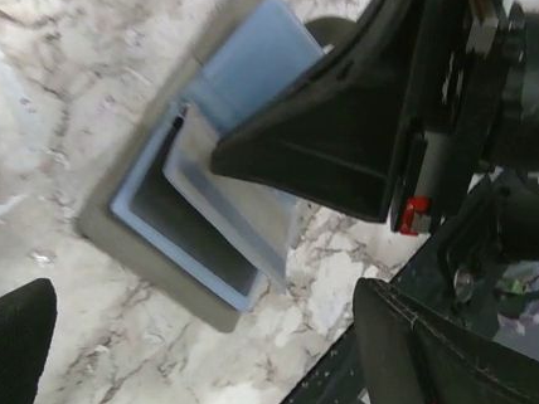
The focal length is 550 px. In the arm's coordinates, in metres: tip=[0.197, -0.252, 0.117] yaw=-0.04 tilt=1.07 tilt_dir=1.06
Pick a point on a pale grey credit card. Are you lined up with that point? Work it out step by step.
Pale grey credit card: pixel (249, 212)
Where the gripper would land if lowered straight down: (52, 270)
Offset right in the picture ≈ 0.094 m
Offset up in the picture ≈ 0.026 m
Picture right, in the arm's axes = (cos(yaw), sin(yaw)) = (cos(-0.04), sin(-0.04)) = (0.999, -0.040)
Picture up, in the arm's axes = (-sin(yaw), cos(yaw)) = (0.040, 0.999)
Move = offset right × picture right + offset up × picture up = 0.094 × (0.999, -0.040) + 0.026 × (0.040, 0.999) = (0.095, 0.022) m
Goal = tip + move = (0.197, -0.252) + (0.095, 0.022) = (0.292, -0.230) m
Length of the move = √(0.095² + 0.022²) = 0.098 m
Lined up (within 0.02 m)? 0.098 ≥ 0.02, so no
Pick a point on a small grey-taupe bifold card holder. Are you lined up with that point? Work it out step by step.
Small grey-taupe bifold card holder: pixel (197, 228)
Where the gripper would land if lowered straight down: (52, 270)
Offset right in the picture ≈ 0.072 m
Offset up in the picture ≈ 0.018 m
Picture right, in the arm's axes = (cos(yaw), sin(yaw)) = (cos(-0.04), sin(-0.04)) = (0.999, -0.040)
Picture up, in the arm's axes = (-sin(yaw), cos(yaw)) = (0.040, 0.999)
Move = offset right × picture right + offset up × picture up = 0.072 × (0.999, -0.040) + 0.018 × (0.040, 0.999) = (0.073, 0.015) m
Goal = tip + move = (0.197, -0.252) + (0.073, 0.015) = (0.270, -0.237) m
Length of the move = √(0.073² + 0.015²) = 0.075 m
Lined up (within 0.02 m)? 0.075 ≥ 0.02, so no
